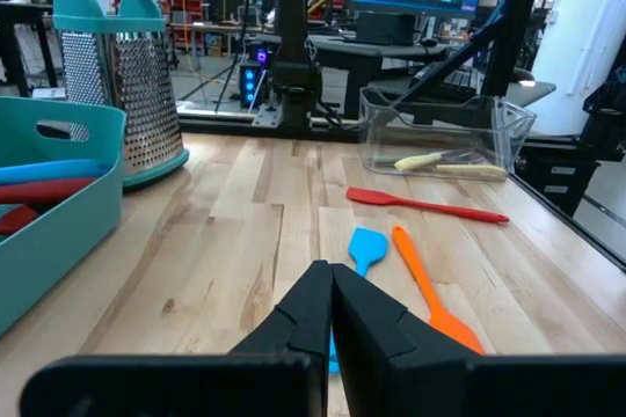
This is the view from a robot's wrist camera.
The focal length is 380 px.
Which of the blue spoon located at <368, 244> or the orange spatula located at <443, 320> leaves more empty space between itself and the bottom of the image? The blue spoon.
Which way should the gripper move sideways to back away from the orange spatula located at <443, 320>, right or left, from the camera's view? Left.
